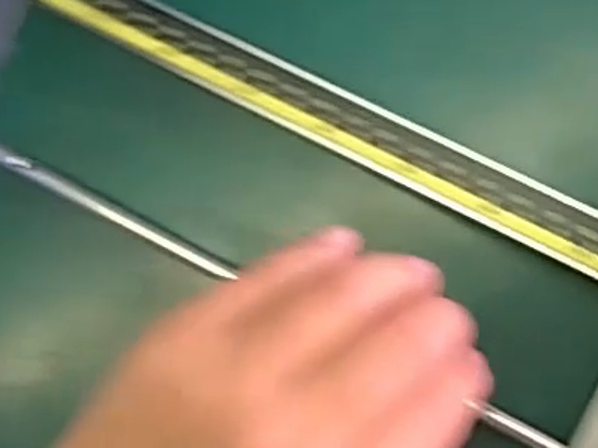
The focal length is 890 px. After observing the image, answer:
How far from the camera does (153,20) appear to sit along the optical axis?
267mm

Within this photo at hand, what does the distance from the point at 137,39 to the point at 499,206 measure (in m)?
0.12

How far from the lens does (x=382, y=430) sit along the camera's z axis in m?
0.20

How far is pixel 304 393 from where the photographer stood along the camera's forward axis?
0.650 ft

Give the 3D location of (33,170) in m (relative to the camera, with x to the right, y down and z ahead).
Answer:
(-0.080, -0.016, 0.269)

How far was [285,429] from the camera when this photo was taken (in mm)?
193

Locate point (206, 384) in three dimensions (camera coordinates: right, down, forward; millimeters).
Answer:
(-21, 37, 199)

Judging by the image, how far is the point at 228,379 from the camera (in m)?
0.20

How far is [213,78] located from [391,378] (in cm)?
10.6

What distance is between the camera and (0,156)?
0.27 meters

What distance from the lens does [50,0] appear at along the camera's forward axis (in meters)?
0.27

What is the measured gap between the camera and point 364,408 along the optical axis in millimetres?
200

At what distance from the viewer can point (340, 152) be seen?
25.5 cm

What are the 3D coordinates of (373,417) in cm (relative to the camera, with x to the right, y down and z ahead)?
(1.7, 4.4, 20.0)
